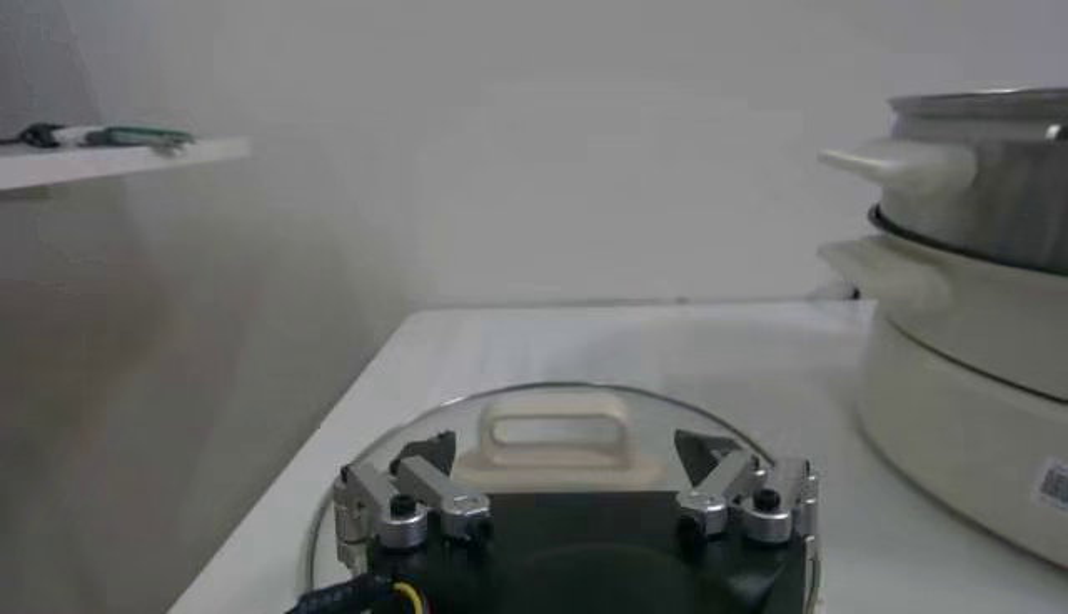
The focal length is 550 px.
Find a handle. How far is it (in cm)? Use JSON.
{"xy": [921, 169], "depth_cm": 26.5}
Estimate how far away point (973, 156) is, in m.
0.254
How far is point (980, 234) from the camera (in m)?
0.257
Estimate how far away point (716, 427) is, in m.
0.394
